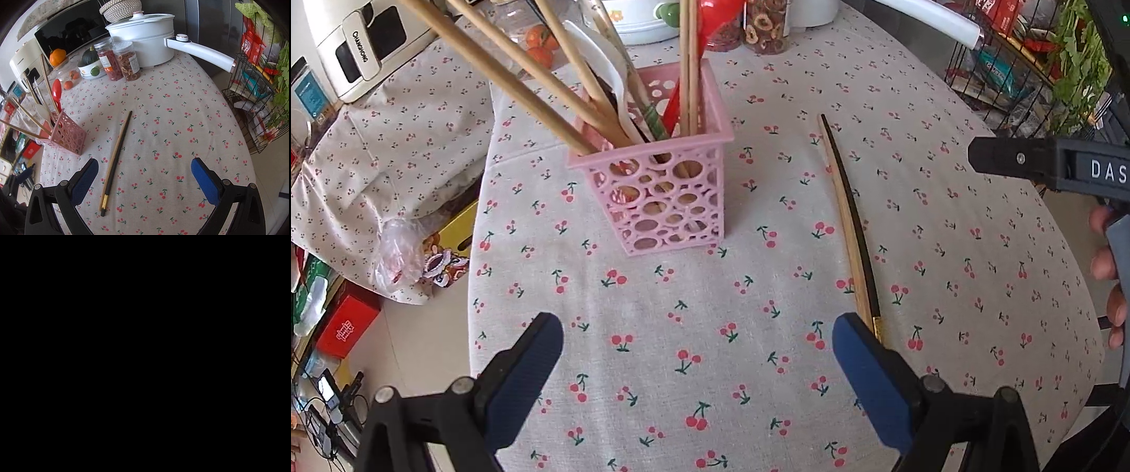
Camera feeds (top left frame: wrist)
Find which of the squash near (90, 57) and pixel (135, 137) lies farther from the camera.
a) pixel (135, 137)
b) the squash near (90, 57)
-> b) the squash near (90, 57)
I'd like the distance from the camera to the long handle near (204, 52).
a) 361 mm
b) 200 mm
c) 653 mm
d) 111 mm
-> b) 200 mm
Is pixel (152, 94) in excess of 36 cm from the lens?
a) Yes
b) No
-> b) No
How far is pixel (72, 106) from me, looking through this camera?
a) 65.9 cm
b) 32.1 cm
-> b) 32.1 cm
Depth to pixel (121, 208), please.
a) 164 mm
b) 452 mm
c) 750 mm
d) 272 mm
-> a) 164 mm
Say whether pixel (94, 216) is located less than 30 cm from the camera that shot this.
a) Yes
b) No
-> a) Yes
